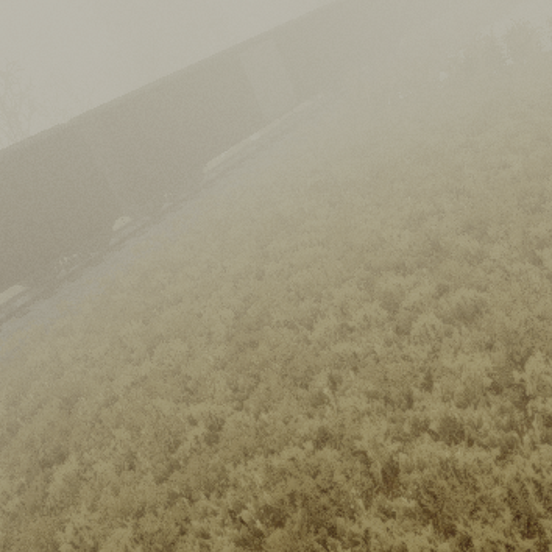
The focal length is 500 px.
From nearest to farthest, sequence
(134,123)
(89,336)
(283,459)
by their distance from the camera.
1. (283,459)
2. (89,336)
3. (134,123)

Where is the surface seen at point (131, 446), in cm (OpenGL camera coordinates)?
(-244, -278, -854)

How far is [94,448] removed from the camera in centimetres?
881

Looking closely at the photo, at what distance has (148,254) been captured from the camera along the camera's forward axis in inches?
670

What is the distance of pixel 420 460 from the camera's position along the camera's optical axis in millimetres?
6585

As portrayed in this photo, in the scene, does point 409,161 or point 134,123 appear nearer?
point 409,161

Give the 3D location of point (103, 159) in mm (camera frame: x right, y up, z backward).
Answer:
(-6621, 4474, -18018)

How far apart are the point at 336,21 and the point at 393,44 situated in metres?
5.92

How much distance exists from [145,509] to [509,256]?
7176 millimetres

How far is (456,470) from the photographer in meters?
6.67

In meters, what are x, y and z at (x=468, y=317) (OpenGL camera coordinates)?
(3.10, -0.59, -9.02)

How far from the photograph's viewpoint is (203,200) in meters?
19.4

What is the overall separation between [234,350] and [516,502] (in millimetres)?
5184

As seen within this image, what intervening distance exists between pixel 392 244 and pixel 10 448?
8.92 meters

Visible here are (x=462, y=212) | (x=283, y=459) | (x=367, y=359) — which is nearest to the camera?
(x=283, y=459)

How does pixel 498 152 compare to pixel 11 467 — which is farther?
pixel 498 152

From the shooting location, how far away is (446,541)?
222 inches

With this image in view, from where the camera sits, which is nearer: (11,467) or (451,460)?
(451,460)

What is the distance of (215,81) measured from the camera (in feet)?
66.9

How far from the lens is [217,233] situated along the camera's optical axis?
16.1 metres

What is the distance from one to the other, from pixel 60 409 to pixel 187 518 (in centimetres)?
467

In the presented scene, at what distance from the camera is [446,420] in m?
7.15

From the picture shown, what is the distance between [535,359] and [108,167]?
15.4m
